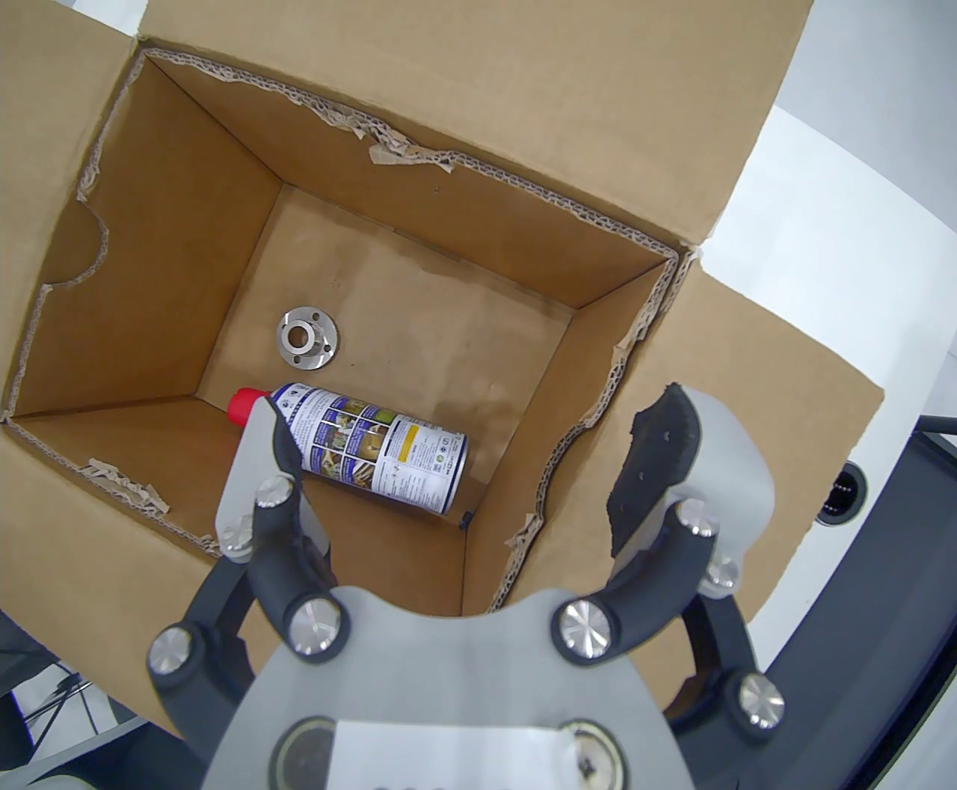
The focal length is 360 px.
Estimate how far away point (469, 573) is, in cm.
23.7
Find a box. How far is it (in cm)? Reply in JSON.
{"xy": [480, 96], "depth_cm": 14.7}
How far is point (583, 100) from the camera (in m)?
0.142
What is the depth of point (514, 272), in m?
0.283
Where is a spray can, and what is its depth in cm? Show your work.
Location: (377, 448)
Edge pixels: (332, 479), (358, 399)
Span in the image = √((358 - 332)² + (479 - 399)²) = 84 px
Real span ≈ 6.2 cm
Distance from the camera = focal length × real span / span in the image = 360 × 6.2 / 84 = 26.6 cm
